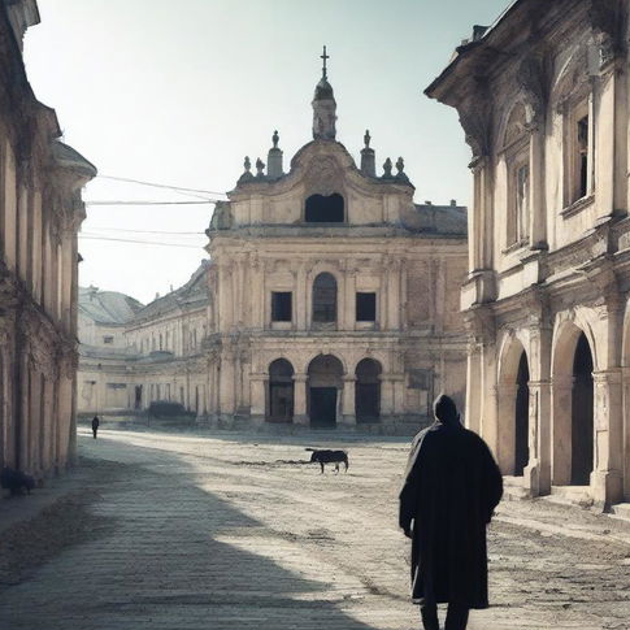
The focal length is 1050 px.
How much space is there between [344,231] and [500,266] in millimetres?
31653

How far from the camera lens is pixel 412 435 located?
49.7 m

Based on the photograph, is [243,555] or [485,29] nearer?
[243,555]

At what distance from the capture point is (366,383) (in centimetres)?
5415

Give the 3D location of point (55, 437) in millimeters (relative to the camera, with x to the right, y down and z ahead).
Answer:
(-6534, 3073, 26357)

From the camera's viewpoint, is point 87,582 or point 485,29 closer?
point 87,582

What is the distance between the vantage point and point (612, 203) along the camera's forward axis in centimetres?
1623

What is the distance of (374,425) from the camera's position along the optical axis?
2022 inches

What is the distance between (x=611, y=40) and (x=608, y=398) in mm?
5560

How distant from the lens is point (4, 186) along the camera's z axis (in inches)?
762

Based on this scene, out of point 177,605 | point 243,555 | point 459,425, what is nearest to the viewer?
point 459,425

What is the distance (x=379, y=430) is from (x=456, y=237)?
10.6 m

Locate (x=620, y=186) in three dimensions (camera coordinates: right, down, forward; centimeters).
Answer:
(472, -199, 1622)

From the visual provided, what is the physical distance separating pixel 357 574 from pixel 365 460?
22.4 m

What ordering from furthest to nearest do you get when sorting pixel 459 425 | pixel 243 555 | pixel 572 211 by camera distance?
pixel 572 211 → pixel 243 555 → pixel 459 425

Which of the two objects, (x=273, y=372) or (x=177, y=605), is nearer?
(x=177, y=605)

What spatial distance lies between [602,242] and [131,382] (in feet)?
217

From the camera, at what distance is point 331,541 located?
13.0 m

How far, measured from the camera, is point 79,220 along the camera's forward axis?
31993mm

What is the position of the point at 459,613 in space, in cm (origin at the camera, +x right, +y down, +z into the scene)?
(89, 184, 640)

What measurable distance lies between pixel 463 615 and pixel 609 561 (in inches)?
218

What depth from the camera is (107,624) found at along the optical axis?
7.74 meters

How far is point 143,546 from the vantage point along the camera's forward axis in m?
12.3
